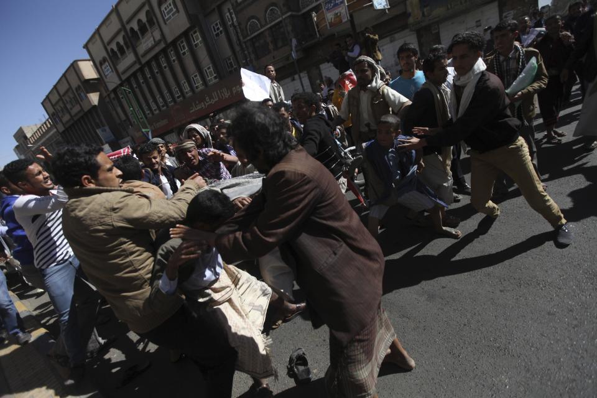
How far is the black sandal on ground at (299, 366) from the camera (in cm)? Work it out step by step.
Opposite edges: (295, 349), (304, 384)
Real span ≈ 27.3 cm
Span in pixels = √((304 - 295)² + (384 - 349)²) = 36 px
Focal length ≈ 300 px
Depth = focal length · real span / span in pixels = 300 · 27.3 / 36 = 227.5 cm
